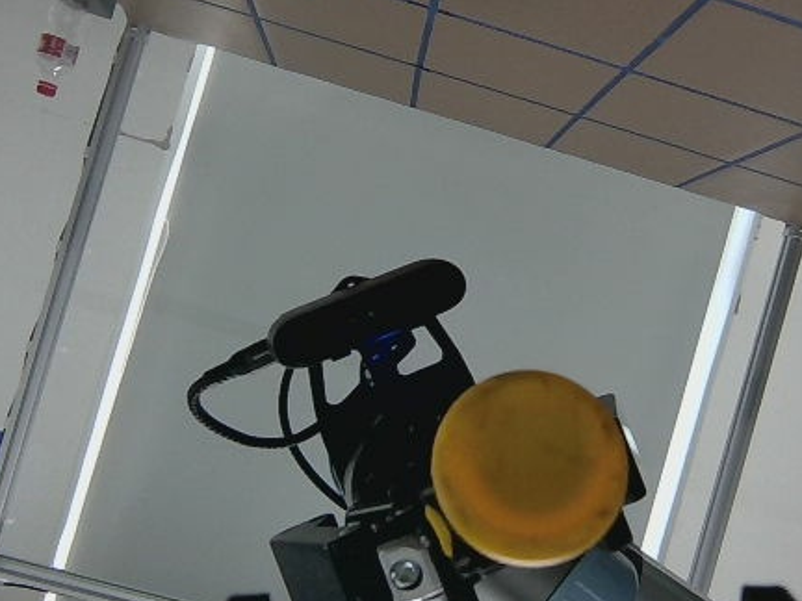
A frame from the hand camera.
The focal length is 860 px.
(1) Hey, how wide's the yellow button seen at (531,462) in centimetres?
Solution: 3.8
